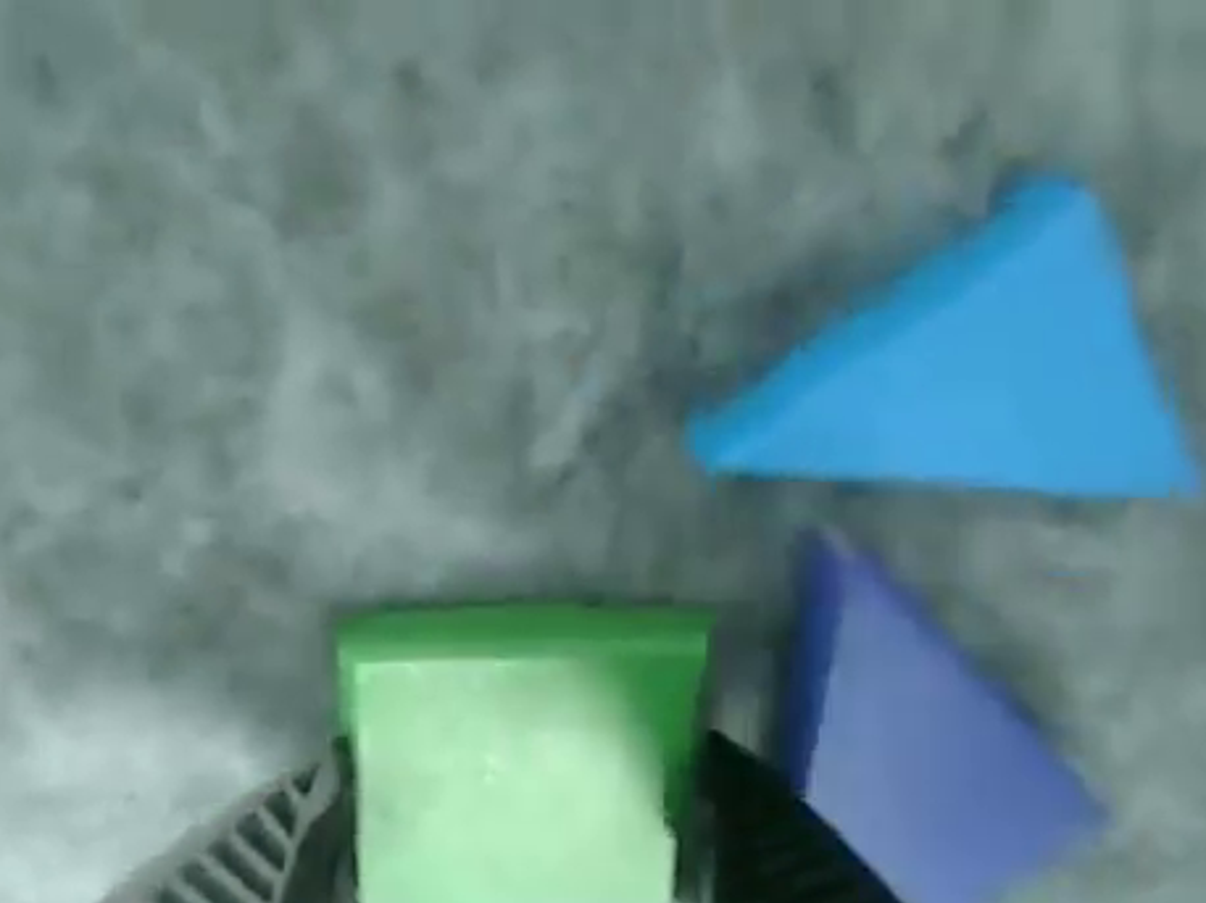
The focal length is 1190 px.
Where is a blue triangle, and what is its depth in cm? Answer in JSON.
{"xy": [920, 762], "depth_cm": 12.1}
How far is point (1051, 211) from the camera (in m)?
0.09
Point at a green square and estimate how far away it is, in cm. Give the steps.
Position in the image: (522, 735)
Edge pixels: (356, 771), (690, 754)
Apparent span = √((690 - 356)² + (771 - 754)²) = 334 px
Real span ≈ 3.3 cm
Depth = focal length · real span / apparent span = 1190 · 3.3 / 334 = 11.8 cm
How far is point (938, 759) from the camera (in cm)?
12.1
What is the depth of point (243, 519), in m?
0.10
